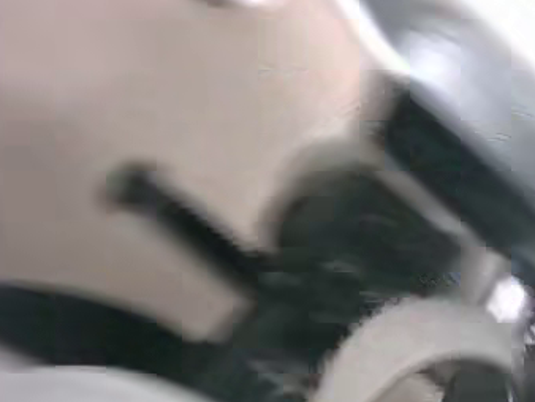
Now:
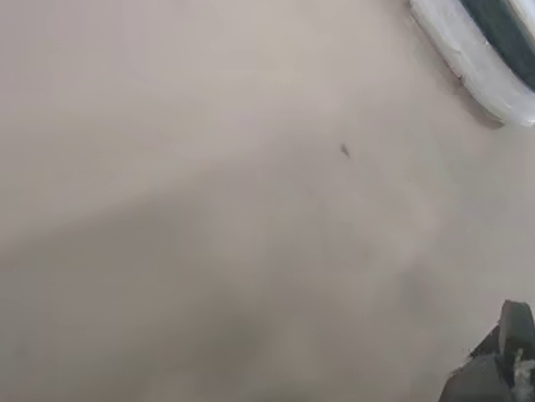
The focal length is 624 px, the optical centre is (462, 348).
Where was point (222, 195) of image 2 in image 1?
out of view
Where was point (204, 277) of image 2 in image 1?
out of view
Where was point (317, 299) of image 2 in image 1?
out of view
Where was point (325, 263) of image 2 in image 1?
out of view
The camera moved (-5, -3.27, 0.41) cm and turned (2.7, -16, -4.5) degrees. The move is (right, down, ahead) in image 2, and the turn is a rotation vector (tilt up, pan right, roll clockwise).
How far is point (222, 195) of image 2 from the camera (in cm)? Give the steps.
Same point in image 1: out of view, so can't triangulate
Estimated depth ≈ 16.1 cm
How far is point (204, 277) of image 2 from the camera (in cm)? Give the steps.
Same point in image 1: out of view, so can't triangulate
Estimated depth ≈ 14.6 cm
